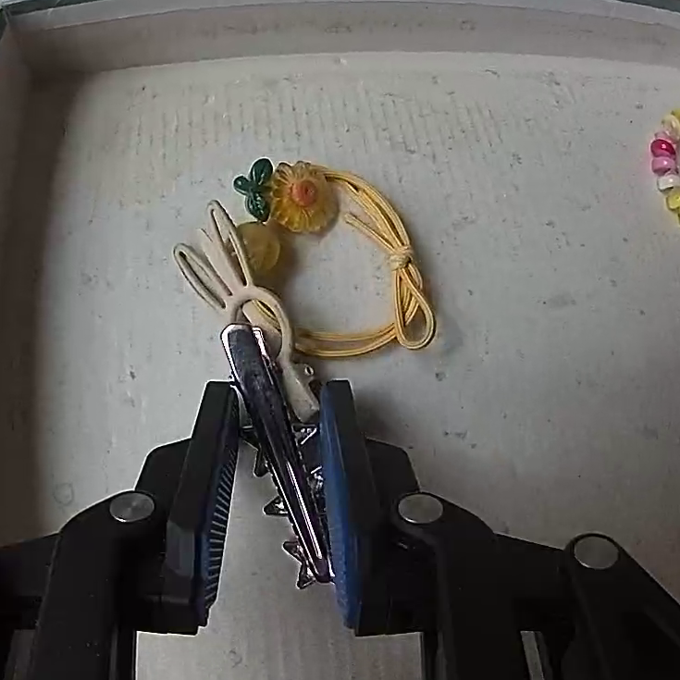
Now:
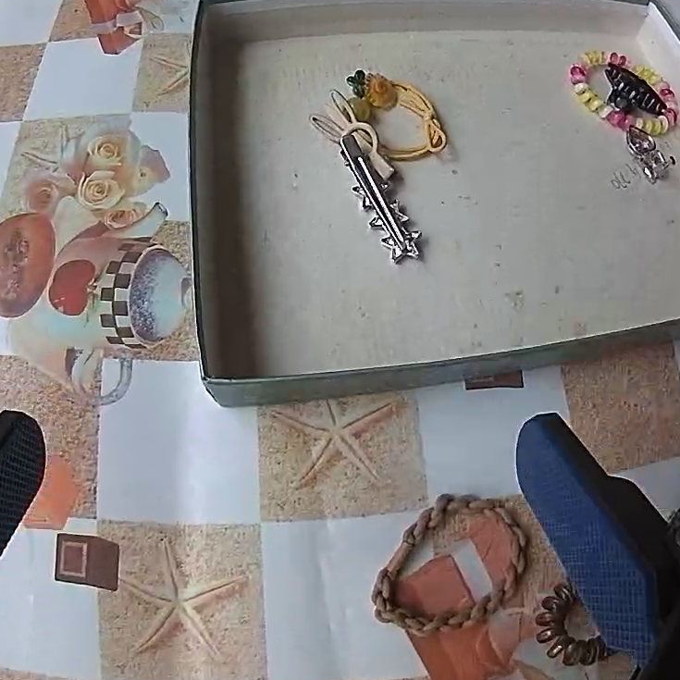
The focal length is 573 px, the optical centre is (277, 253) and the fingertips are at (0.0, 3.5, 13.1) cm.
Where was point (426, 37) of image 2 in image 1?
[408, 64]
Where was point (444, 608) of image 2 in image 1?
out of view
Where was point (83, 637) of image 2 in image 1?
out of view
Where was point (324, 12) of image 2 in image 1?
[223, 19]
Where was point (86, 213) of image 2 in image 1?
out of view
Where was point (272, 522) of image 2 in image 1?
out of view
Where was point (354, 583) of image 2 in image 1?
out of view
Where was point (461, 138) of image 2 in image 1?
[463, 294]
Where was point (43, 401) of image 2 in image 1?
out of view
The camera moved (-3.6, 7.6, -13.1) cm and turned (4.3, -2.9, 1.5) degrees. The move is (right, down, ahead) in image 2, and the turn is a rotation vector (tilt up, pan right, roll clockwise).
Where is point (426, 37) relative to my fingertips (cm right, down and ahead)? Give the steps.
In image 1: (408, 64)
Lens distortion: too large to triangulate
Depth: about 30.6 cm
Right of the camera: about 8.6 cm
Down from the camera: about -12.5 cm
From the fingertips = (right, down, depth) - fingertips = (8.6, -12.5, 30.6) - (0.0, 3.5, 13.1) = (8.6, -16.0, 17.5) cm
If I closed now, would that point be between the fingertips? no
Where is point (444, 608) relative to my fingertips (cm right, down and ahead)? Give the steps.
In image 1: out of view, so can't triangulate
Depth: about 17.3 cm
Right of the camera: about 6.1 cm
Down from the camera: about 12.9 cm
From the fingertips = (right, down, depth) - fingertips = (6.1, 12.9, 17.3) - (0.0, 3.5, 13.1) = (6.1, 9.4, 4.2) cm
If I closed now, would that point be between the fingertips? no
